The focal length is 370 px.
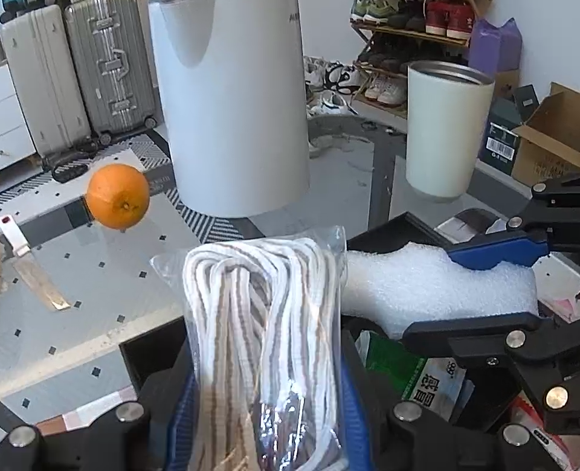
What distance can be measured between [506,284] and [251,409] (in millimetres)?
115

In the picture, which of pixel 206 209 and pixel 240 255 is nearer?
pixel 240 255

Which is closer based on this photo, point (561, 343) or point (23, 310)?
point (561, 343)

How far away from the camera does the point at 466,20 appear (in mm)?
1163

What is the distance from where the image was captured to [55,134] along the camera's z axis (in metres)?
1.46

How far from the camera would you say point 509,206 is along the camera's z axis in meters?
0.35

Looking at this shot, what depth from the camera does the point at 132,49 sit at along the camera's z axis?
146.9 cm

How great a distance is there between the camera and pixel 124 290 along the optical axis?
279 millimetres

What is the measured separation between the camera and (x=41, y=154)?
146.9 centimetres

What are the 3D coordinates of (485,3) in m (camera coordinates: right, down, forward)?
(0.849, -0.992, 1.200)

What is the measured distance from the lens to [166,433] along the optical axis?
0.231ft

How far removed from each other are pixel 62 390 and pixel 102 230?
185 mm

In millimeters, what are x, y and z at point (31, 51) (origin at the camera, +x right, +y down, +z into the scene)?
(-1118, -823, 1188)

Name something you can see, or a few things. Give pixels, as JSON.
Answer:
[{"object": "glass counter", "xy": [43, 326]}]

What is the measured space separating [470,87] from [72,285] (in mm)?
382

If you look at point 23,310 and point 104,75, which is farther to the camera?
point 104,75

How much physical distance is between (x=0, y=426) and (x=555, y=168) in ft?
4.73

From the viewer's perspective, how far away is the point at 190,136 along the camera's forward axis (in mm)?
314
